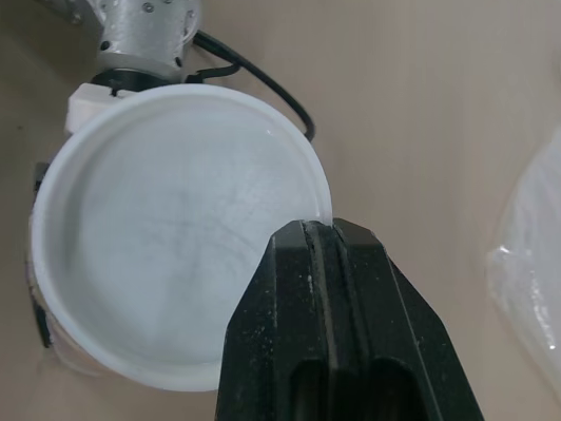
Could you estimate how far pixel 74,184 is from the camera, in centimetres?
9.3 centimeters
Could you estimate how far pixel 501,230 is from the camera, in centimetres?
40.3 centimeters
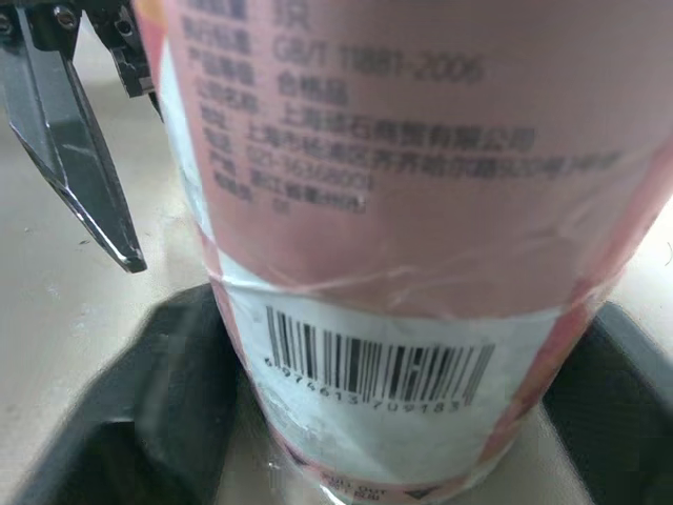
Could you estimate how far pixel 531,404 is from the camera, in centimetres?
6.4 centimeters
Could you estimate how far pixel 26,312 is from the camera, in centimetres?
10.6 centimeters
